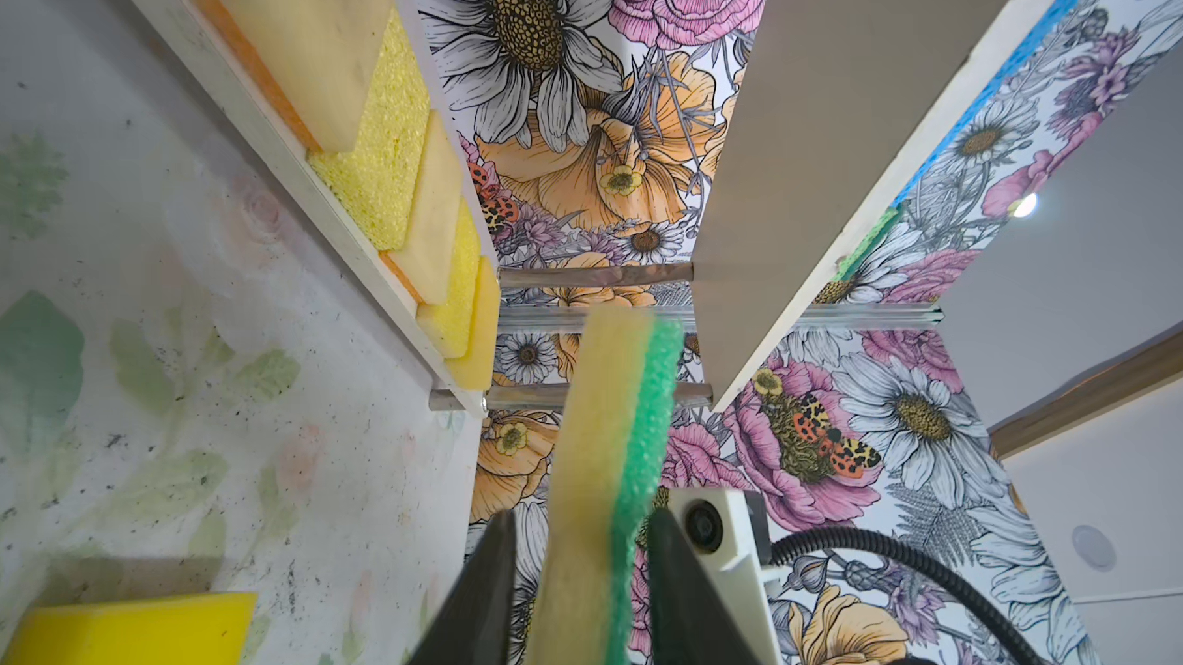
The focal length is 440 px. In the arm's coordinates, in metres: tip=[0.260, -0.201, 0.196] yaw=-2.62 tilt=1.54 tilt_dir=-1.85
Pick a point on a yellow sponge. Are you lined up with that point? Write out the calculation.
Yellow sponge: at (440, 318)
Spot straight below the gripper: (559, 536)
Offset right in the image: about 0.216 m, ignoring height (the point only appears left of the landing spot because of the viewpoint)
Offset up in the image: about 0.099 m
Image right, in the arm's axes = (cos(yaw), sin(yaw)) = (cos(-2.62), sin(-2.62)) = (-0.867, -0.498)
Image up, in the arm's axes = (-sin(yaw), cos(yaw)) = (0.498, -0.867)
Move = offset right * image right + offset up * image up = 0.216 * (-0.867, -0.498) + 0.099 * (0.498, -0.867) = (-0.138, -0.193) m
Goal = tip + move = (0.260, -0.201) + (-0.138, -0.193) = (0.122, -0.394) m
Distance to move = sqrt((-0.138)^2 + (-0.193)^2) = 0.237 m
Lined up (within 0.02 m)? 0.237 >= 0.02, so no
